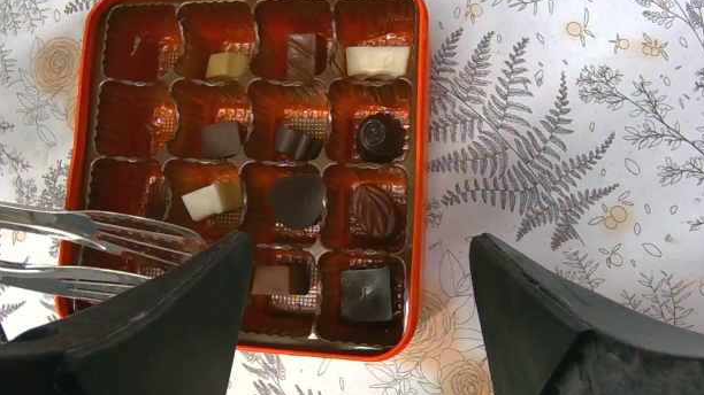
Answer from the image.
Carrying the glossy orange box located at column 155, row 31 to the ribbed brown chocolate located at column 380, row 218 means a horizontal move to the right in the frame.
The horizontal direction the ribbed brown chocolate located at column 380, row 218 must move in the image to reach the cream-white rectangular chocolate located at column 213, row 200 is left.
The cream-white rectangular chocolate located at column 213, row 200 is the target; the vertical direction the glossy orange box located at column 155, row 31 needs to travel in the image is down.
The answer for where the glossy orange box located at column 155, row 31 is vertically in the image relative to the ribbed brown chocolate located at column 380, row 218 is up.
